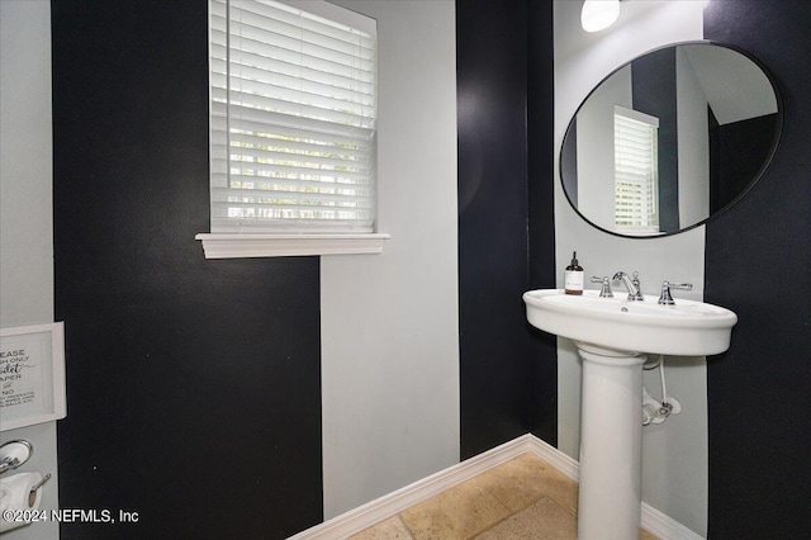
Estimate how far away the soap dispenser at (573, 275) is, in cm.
137.4
